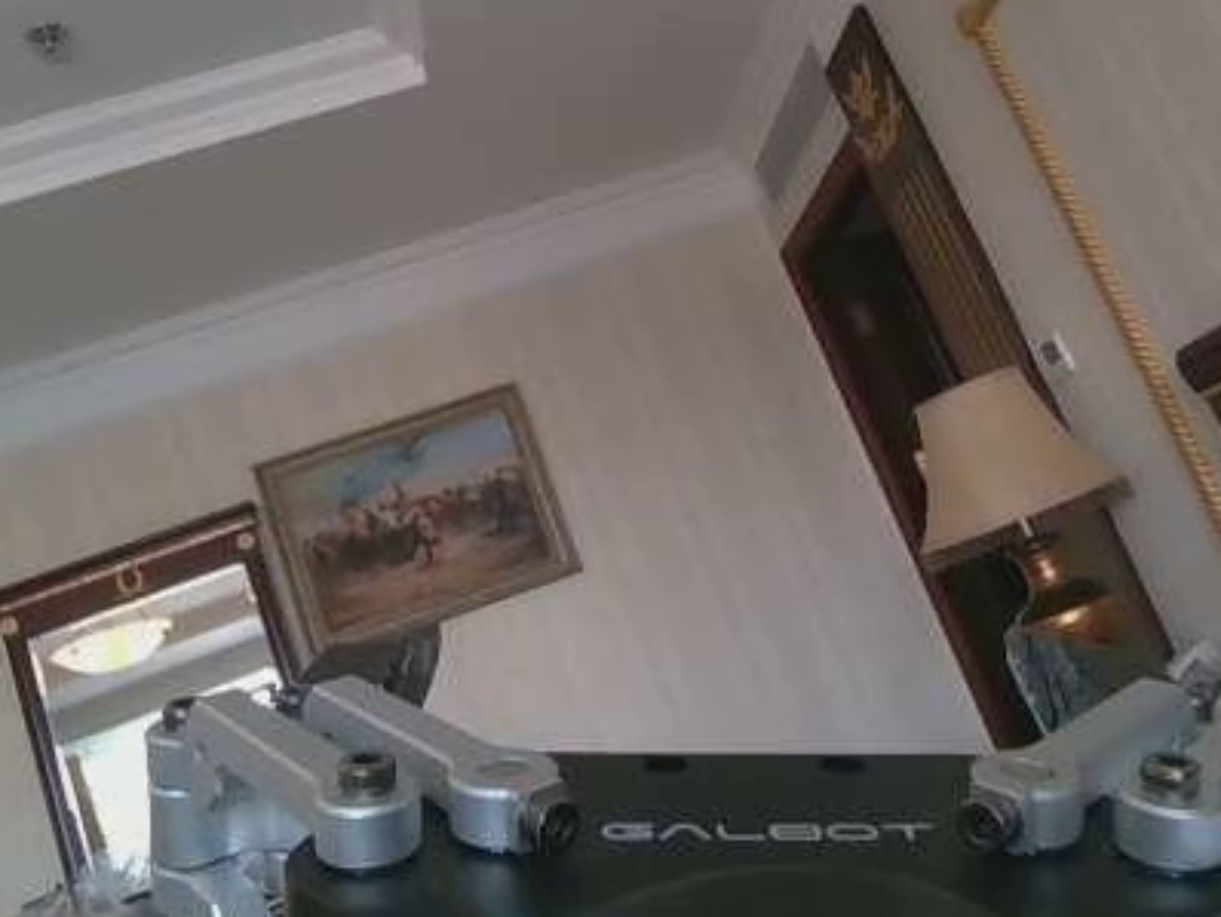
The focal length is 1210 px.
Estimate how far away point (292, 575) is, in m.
3.460
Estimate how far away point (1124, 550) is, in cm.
252.0
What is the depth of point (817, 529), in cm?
370.1
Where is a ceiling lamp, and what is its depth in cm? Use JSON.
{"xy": [124, 642], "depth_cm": 331.4}
